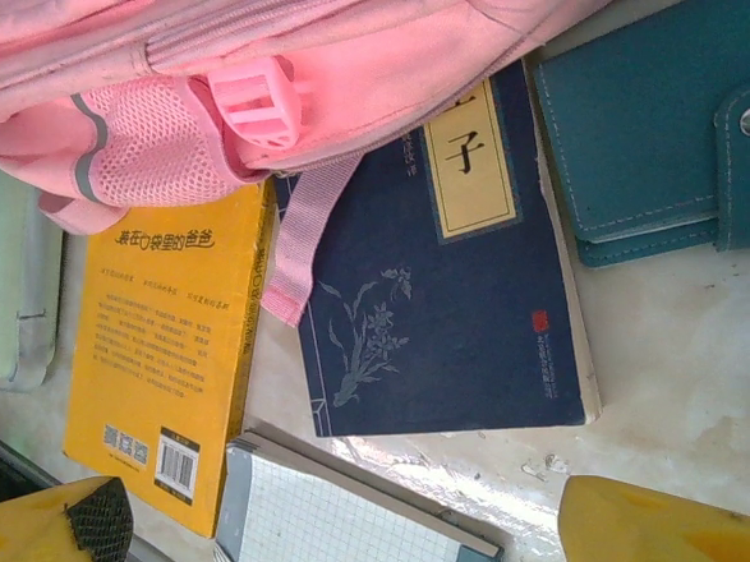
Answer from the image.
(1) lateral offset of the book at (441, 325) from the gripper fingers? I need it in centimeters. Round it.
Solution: About 4 cm right.
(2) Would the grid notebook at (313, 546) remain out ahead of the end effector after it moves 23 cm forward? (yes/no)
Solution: no
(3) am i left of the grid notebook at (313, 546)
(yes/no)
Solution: no
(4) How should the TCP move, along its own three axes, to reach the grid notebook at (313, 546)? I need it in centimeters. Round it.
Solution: Go 1 cm left, 14 cm down and 11 cm forward.
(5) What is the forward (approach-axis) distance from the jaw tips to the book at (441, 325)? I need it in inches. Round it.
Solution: 5 in from the fingertips.
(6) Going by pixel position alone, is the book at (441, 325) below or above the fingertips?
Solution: The book at (441, 325) appears above the fingertips in the picture.
